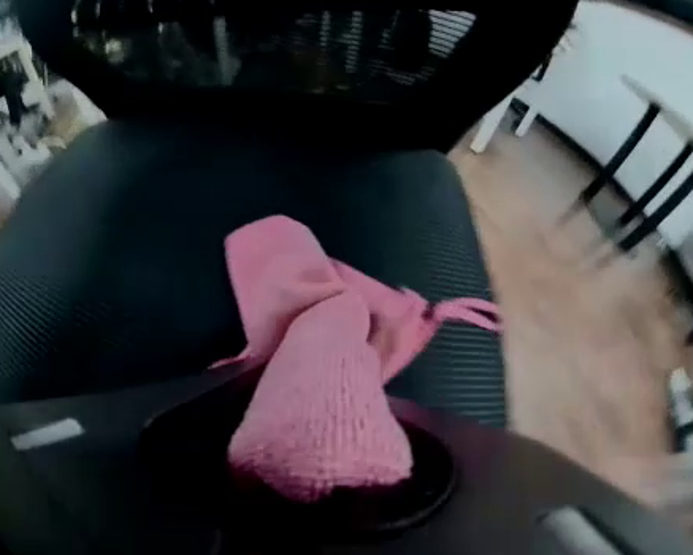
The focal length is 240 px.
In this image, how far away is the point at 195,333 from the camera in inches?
4.38

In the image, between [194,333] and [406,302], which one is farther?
[406,302]

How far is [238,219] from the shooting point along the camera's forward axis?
14.3cm

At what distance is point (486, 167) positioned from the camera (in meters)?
1.01

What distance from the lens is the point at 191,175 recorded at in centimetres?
15.2

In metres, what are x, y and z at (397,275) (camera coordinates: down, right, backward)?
(-0.001, 0.030, -0.145)

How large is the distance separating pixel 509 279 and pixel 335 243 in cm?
77.7

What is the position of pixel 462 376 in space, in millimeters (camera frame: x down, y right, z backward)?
(54, 63, -125)

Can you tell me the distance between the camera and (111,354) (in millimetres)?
96

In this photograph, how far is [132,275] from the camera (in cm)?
11.5

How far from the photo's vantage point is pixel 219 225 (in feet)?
0.46

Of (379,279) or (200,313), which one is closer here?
(200,313)

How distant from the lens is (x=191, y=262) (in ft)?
0.41

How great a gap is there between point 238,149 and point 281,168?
1.85 inches

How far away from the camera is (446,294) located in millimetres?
144

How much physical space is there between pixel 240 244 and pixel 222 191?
54 mm

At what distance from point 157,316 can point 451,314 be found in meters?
0.17

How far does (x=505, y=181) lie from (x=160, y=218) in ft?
4.22

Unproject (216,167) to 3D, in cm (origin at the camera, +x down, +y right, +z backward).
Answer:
(-8.7, -10.2, -15.8)

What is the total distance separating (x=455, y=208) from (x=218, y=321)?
0.593 feet
